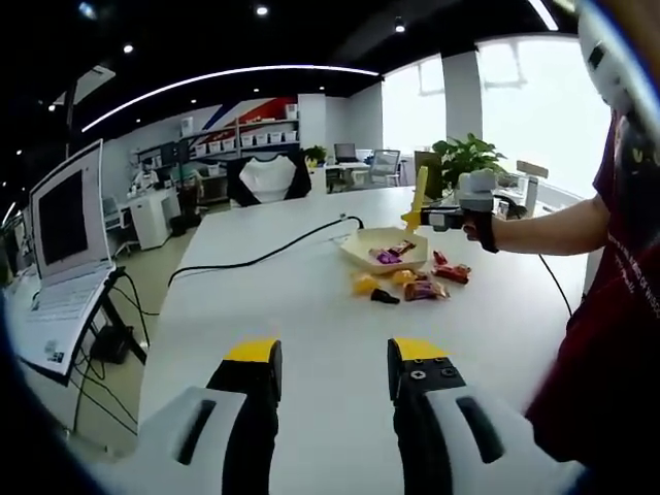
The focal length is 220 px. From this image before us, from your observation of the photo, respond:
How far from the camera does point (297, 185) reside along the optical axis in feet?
3.817

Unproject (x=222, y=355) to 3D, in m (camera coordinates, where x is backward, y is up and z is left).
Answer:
(-0.252, -0.159, 0.165)

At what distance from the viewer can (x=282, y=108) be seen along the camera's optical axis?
4242 mm

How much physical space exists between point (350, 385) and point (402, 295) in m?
0.201

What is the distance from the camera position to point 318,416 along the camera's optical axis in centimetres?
18.2

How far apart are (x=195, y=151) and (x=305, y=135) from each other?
2584mm

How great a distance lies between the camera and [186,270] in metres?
0.461

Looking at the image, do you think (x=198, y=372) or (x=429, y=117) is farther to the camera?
(x=429, y=117)

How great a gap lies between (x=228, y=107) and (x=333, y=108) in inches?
101.01

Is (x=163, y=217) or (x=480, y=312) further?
(x=163, y=217)

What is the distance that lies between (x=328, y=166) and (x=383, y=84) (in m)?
2.374

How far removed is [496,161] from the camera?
2.440ft

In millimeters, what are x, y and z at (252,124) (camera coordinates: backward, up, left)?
(-4034, 2683, 1882)

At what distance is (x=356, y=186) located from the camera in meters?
3.040

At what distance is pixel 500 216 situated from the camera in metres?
0.715

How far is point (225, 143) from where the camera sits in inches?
155.99

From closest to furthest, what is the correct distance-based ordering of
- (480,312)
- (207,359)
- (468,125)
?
(207,359) < (480,312) < (468,125)
